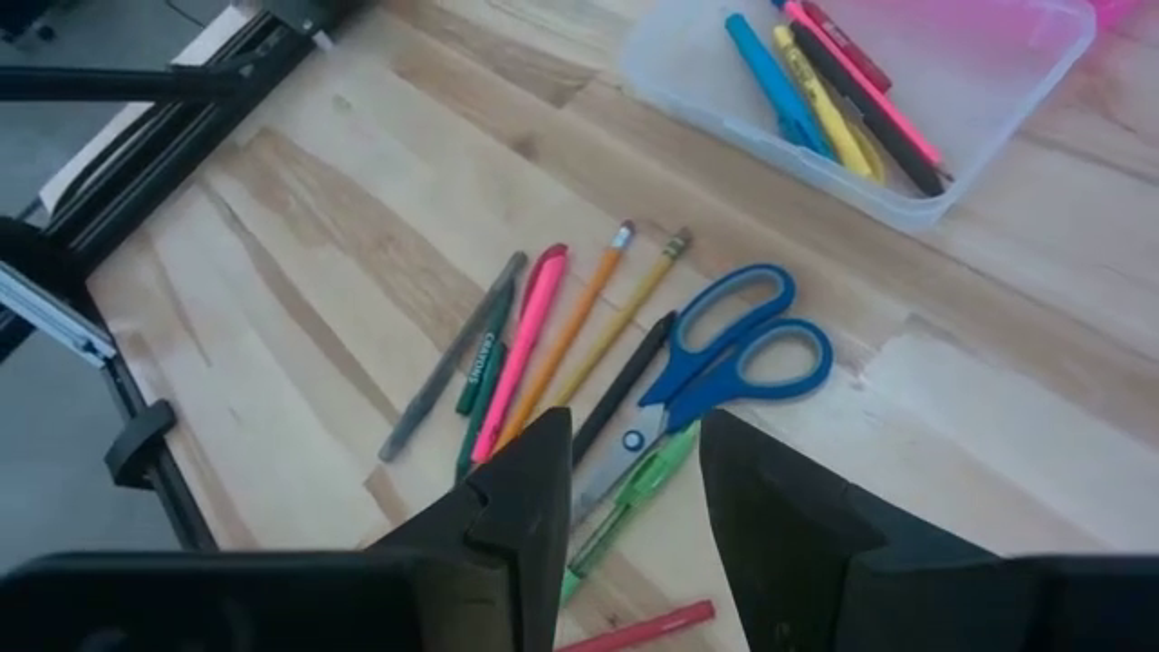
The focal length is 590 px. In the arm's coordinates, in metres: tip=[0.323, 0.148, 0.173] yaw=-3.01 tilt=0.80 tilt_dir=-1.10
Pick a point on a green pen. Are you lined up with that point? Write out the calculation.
Green pen: pixel (661, 462)
Going straight down, the gripper lands at: (731, 514)
Error right in the picture ≈ -0.031 m
Error up in the picture ≈ 0.025 m
Picture right, in the arm's axes = (cos(yaw), sin(yaw)) = (cos(-3.01), sin(-3.01)) = (-0.991, -0.131)
Picture up, in the arm's axes = (-sin(yaw), cos(yaw)) = (0.131, -0.991)
Move = error right × picture right + error up × picture up = -0.031 × (-0.991, -0.131) + 0.025 × (0.131, -0.991) = (0.034, -0.021) m
Goal = tip + move = (0.323, 0.148) + (0.034, -0.021) = (0.357, 0.127) m
Distance to move = √(0.034² + (-0.021)²) = 0.040 m
Lined up (within 0.02 m)? 0.040 ≥ 0.02, so no
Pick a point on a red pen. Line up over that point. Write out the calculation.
Red pen: pixel (694, 616)
Going straight down, the gripper lands at: (731, 514)
Error right in the picture ≈ -0.020 m
Error up in the picture ≈ -0.044 m
Picture right, in the arm's axes = (cos(yaw), sin(yaw)) = (cos(-3.01), sin(-3.01)) = (-0.991, -0.131)
Picture up, in the arm's axes = (-sin(yaw), cos(yaw)) = (0.131, -0.991)
Move = error right × picture right + error up × picture up = -0.020 × (-0.991, -0.131) + (-0.044) × (0.131, -0.991) = (0.014, 0.046) m
Goal = tip + move = (0.323, 0.148) + (0.014, 0.046) = (0.337, 0.194) m
Distance to move = √(0.014² + 0.046²) = 0.048 m
Lined up already (within 0.02 m)? 0.048 ≥ 0.02, so no
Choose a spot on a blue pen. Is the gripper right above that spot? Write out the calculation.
Blue pen: pixel (803, 133)
Going straight down, the gripper lands at: (731, 514)
Error right in the picture ≈ 0.058 m
Error up in the picture ≈ 0.202 m
Picture right, in the arm's axes = (cos(yaw), sin(yaw)) = (cos(-3.01), sin(-3.01)) = (-0.991, -0.131)
Picture up, in the arm's axes = (-sin(yaw), cos(yaw)) = (0.131, -0.991)
Move = error right × picture right + error up × picture up = 0.058 × (-0.991, -0.131) + 0.202 × (0.131, -0.991) = (-0.031, -0.208) m
Goal = tip + move = (0.323, 0.148) + (-0.031, -0.208) = (0.292, -0.060) m
Distance to move = √((-0.031)² + (-0.208)²) = 0.210 m
Lined up (within 0.02 m)? 0.210 ≥ 0.02, so no
